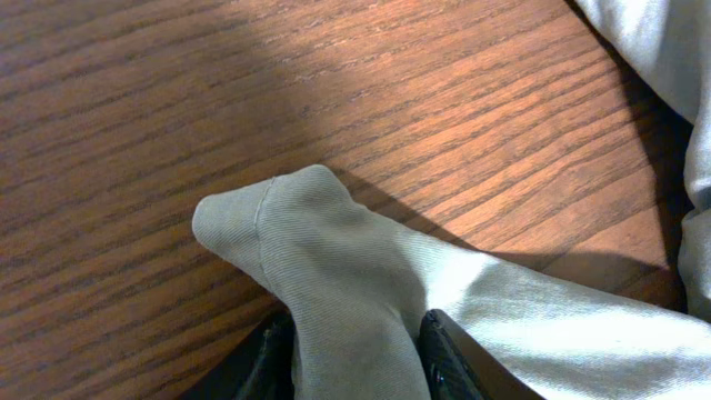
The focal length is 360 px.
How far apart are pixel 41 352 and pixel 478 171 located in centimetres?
12.6

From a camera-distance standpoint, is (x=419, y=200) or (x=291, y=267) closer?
(x=291, y=267)

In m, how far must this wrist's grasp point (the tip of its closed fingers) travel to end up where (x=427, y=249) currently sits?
0.028

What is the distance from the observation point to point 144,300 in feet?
0.293

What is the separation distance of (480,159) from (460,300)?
4.6 cm

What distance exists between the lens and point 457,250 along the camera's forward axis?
100mm

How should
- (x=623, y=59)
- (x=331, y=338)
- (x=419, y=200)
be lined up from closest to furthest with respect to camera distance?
(x=331, y=338), (x=419, y=200), (x=623, y=59)

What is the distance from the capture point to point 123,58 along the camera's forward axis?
0.288 ft

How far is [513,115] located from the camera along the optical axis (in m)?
0.121

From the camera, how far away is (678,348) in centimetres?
10.4

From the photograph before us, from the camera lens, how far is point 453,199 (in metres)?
0.114

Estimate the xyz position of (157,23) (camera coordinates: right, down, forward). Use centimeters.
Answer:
(-5.1, -4.4, 9.0)

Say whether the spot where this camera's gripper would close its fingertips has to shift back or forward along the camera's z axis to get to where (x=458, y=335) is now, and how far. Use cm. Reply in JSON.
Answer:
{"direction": "back", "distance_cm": 2.0}

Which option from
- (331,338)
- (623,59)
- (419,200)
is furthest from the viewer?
(623,59)

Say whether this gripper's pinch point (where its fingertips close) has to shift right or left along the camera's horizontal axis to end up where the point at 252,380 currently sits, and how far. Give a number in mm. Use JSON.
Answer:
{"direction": "left", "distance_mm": 18}

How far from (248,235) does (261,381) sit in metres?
0.032

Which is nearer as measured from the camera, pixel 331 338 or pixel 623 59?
pixel 331 338

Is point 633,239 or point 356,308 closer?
point 356,308

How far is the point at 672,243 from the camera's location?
14.2 centimetres

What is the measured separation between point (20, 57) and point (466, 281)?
12.1 cm

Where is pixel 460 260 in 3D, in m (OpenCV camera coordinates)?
(0.028, 0.016, 0.099)

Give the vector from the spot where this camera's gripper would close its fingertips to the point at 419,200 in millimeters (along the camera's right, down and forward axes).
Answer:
(20, -34, 16)

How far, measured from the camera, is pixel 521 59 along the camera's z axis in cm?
12.2

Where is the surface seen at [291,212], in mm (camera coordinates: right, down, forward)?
(-16, 3, 87)

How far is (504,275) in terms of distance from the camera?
101 mm

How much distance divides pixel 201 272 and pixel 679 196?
17.8cm
